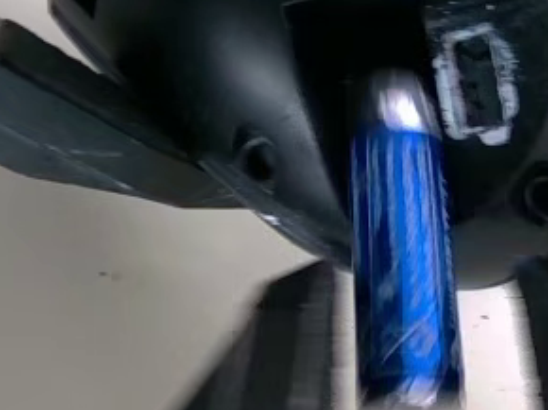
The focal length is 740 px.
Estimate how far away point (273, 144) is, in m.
0.109
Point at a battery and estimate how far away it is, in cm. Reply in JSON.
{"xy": [403, 259], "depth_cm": 9.3}
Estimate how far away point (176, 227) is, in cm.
14.4
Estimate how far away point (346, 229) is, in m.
0.108
